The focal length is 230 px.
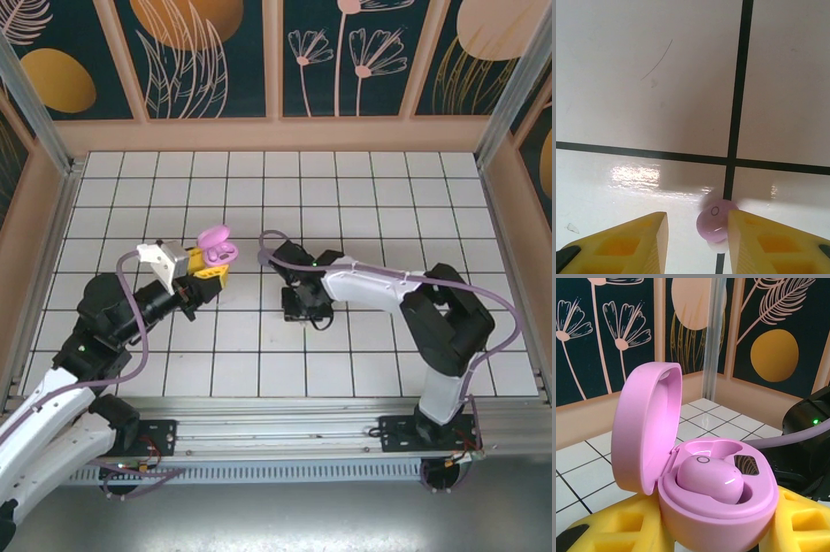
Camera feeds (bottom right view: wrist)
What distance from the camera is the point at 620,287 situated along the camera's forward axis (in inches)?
23.61

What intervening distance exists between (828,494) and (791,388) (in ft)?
2.055

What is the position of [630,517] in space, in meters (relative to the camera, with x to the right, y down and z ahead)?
(-0.018, 0.030, 0.069)

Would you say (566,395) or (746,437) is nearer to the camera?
(566,395)

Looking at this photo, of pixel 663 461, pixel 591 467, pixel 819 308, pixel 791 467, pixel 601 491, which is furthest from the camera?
pixel 819 308

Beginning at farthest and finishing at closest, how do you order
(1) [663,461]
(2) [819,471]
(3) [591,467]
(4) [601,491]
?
(3) [591,467]
(4) [601,491]
(2) [819,471]
(1) [663,461]

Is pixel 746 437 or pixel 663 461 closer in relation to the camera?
pixel 663 461

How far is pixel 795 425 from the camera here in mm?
229

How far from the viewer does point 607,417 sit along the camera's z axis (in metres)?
0.702

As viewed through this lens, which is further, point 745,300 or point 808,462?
point 745,300

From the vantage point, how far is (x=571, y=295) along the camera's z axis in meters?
0.529

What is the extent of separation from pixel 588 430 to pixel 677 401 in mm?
633

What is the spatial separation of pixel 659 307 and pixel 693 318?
0.155 meters

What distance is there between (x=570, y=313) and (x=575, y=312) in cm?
1.1

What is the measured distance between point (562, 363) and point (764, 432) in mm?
607

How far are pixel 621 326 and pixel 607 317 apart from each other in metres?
0.046

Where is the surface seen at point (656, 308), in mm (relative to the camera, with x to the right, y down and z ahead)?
(-107, -317, 698)

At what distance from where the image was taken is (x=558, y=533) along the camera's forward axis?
41.0 cm

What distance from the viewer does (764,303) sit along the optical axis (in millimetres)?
748

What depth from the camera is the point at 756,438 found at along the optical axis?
71.9cm

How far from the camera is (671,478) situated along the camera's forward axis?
75mm

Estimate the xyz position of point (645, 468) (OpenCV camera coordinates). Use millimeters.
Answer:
(-16, 18, 77)

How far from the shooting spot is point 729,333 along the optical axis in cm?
87.1
